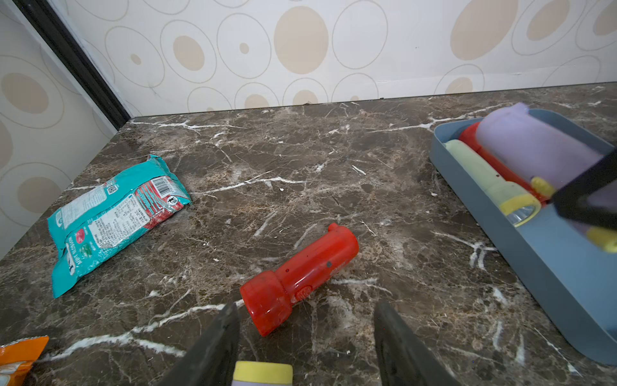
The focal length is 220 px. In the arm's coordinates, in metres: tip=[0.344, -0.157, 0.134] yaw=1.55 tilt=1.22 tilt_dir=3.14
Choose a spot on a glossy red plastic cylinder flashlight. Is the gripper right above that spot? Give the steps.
Glossy red plastic cylinder flashlight: at (275, 290)
Going straight down, the gripper lands at: (313, 359)
Offset right in the picture ~ -0.032 m
Offset up in the picture ~ 0.041 m
Picture right, in the arm's axes = (cos(yaw), sin(yaw)) = (cos(1.55), sin(1.55)) = (0.021, 1.000)
Picture up, in the arm's axes = (-sin(yaw), cos(yaw)) = (-1.000, 0.021)
Move = offset right * picture right + offset up * picture up = -0.032 * (0.021, 1.000) + 0.041 * (-1.000, 0.021) = (-0.042, -0.031) m
Goal = tip + move = (0.344, -0.157) + (-0.042, -0.031) = (0.302, -0.188) m
Length of the move = sqrt((-0.042)**2 + (-0.031)**2) = 0.052 m
Lined up (within 0.02 m)? 0.052 >= 0.02, so no
